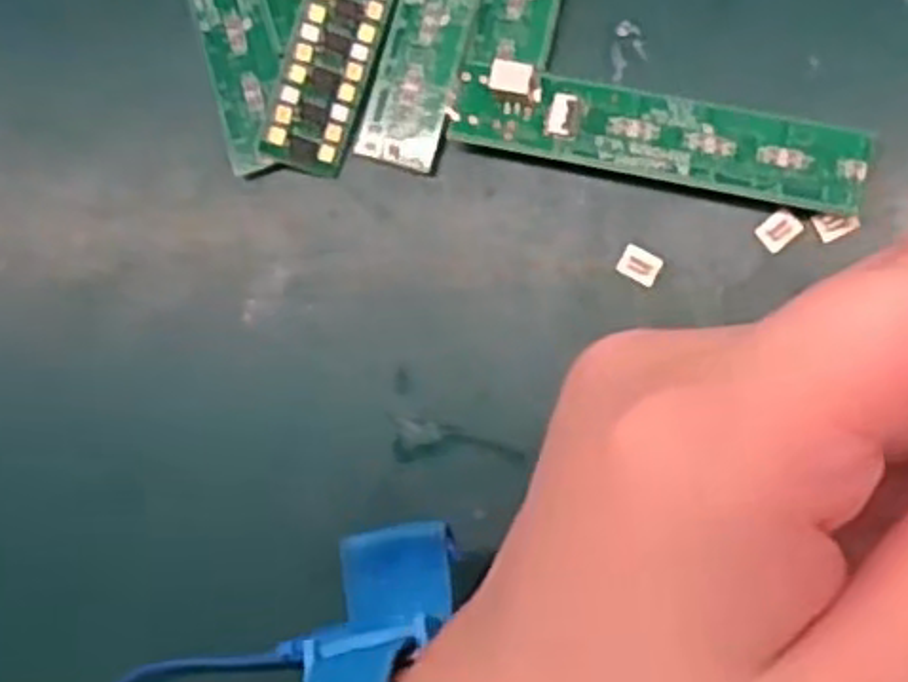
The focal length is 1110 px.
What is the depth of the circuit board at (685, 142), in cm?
22.1
